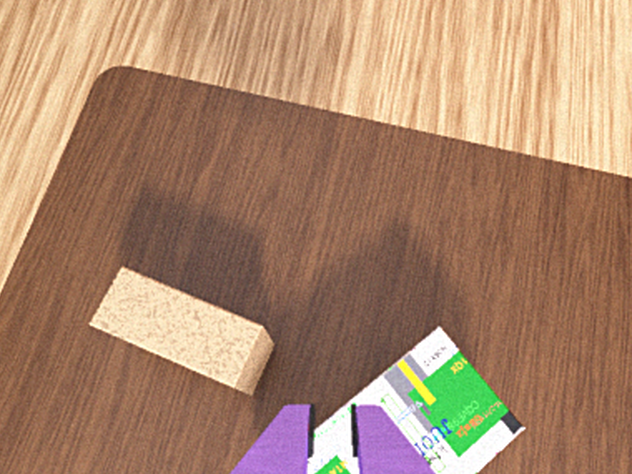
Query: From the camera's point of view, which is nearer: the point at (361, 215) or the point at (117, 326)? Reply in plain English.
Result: Between the point at (117, 326) and the point at (361, 215), the nearer to the camera turns out to be the point at (117, 326).
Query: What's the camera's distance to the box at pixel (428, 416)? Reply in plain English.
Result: In this image, the depth of the box at pixel (428, 416) is roughly 22.1 centimetres.
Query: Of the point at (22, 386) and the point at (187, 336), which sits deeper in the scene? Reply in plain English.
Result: Comparing the point at (187, 336) and the point at (22, 386), the more distant object is the point at (22, 386).
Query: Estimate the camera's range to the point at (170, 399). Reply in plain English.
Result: From the viewpoint of this photo, the point at (170, 399) is 29.1 centimetres away.
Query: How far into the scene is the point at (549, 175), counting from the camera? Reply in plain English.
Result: The camera's distance to the point at (549, 175) comes out to 32.5 centimetres.
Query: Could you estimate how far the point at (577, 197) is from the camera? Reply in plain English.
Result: The point at (577, 197) lies at roughly 32.0 centimetres from the camera.
